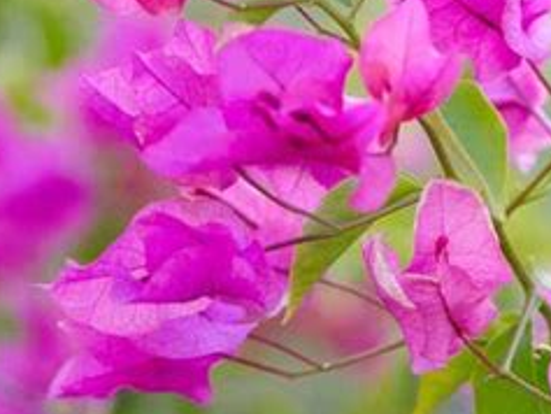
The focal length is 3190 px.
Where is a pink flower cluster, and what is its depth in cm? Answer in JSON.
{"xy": [373, 98], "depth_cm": 55.1}
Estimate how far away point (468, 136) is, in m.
0.594
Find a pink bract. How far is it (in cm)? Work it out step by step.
Pixel: (163, 303)
Endpoints: (52, 384), (259, 243)
Span in pixels = sqrt((259 - 52)^2 + (384 - 243)^2) = 250 px
Actual span ≈ 4.5 cm
Depth = focal length * actual span / span in pixels = 3190 * 4.5 / 250 = 57.4 cm
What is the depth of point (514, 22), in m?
0.580
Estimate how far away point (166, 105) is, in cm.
56.3
